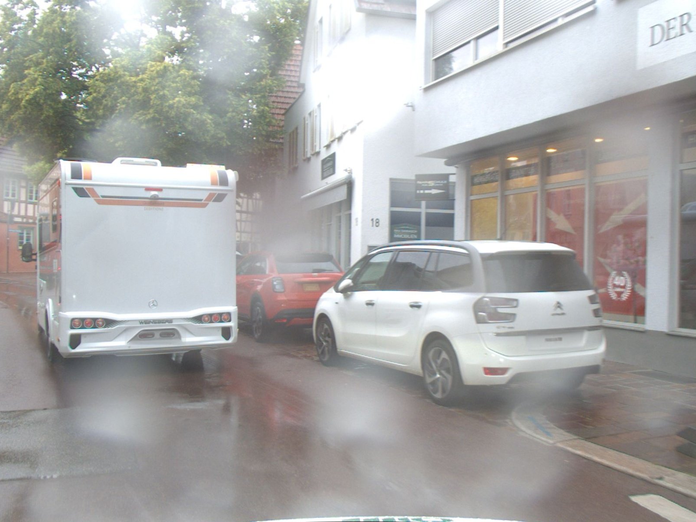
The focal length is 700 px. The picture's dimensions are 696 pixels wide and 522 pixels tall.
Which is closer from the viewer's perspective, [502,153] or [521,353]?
[521,353]

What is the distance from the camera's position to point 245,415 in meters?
9.15

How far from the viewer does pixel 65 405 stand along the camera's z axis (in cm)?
782

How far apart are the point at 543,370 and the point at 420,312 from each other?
4.81 ft

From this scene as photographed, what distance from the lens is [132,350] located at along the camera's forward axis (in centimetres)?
856

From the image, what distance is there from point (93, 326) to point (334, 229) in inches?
491

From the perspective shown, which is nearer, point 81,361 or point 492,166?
point 81,361

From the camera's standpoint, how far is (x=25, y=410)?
7.16 m

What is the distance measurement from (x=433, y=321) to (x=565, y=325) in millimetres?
1324

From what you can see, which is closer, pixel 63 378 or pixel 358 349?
pixel 63 378

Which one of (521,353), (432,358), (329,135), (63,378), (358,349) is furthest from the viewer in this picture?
(329,135)

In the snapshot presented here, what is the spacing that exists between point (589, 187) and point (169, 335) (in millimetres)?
6319

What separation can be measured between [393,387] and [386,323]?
28.4 inches

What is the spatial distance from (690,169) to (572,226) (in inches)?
125

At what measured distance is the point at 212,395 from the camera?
29.5ft

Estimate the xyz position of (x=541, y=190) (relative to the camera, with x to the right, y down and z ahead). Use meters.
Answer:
(3.15, -1.10, 11.36)

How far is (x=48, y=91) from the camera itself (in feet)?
68.4

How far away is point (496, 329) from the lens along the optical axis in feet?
22.0

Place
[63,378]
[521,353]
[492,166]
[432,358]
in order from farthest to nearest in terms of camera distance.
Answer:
[492,166] > [63,378] > [432,358] > [521,353]

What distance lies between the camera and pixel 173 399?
8758mm

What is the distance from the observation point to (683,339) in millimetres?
8827

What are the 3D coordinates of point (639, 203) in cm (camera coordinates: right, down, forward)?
(453, -85, 1080)

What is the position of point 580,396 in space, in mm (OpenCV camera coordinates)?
(2330, 1301, 7016)
